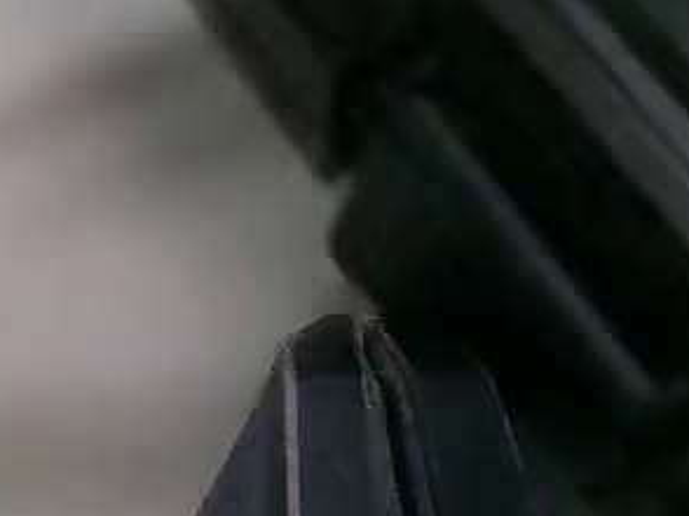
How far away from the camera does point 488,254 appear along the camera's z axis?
0.249ft

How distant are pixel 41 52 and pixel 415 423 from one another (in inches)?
2.91

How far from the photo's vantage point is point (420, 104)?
78 mm

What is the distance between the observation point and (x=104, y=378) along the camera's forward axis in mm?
103

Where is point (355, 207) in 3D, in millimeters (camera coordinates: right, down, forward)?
(1, -5, 93)

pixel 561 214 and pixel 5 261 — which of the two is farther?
pixel 5 261

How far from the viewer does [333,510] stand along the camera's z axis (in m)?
0.063

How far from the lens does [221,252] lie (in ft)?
0.352

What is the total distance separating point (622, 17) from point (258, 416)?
0.039 meters

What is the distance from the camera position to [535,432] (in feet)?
0.240

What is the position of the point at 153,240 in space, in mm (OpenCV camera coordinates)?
(-23, -2, 108)

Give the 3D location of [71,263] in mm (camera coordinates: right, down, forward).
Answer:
(-33, 1, 107)

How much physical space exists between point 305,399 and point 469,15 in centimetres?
3.2

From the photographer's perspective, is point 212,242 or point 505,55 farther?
point 212,242

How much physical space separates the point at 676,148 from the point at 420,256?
2.6 cm

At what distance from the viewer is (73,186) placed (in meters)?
0.110

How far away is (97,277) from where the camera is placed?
10.7 centimetres

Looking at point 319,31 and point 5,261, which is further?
point 5,261

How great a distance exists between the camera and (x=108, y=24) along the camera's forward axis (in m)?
0.117
